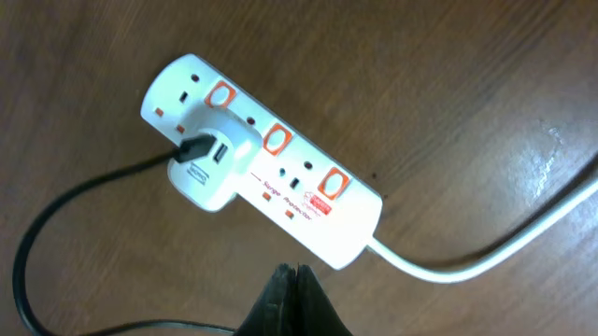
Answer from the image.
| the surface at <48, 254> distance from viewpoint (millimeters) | 315 |
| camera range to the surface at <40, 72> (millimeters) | 286 |
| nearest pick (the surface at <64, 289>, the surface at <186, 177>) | surface at <186, 177> |
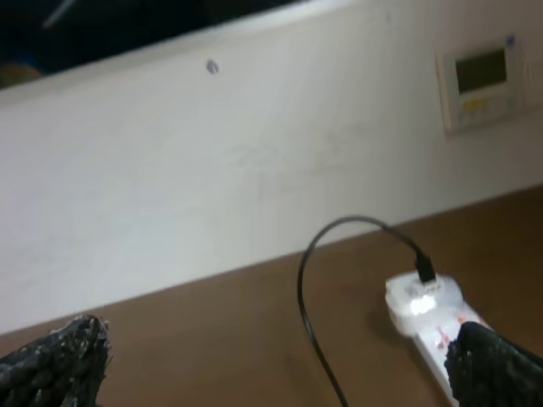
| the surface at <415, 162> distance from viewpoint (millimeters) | 621 |
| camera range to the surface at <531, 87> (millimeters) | 588 |
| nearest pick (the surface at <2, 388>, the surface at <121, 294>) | surface at <2, 388> |
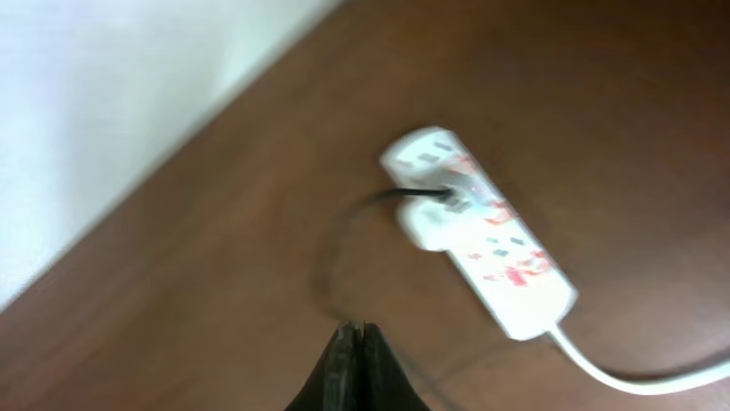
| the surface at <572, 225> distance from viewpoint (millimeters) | 333 |
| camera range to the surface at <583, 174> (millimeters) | 335 |
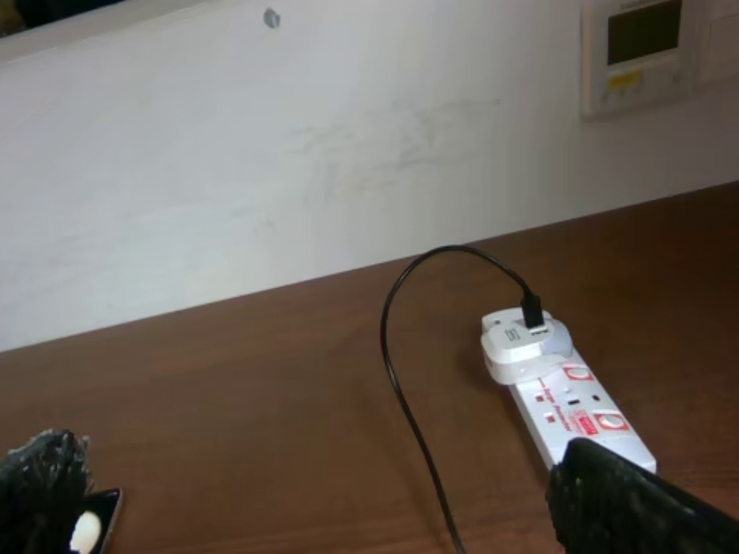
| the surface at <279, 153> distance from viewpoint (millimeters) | 621 |
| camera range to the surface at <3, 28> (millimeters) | 533 |
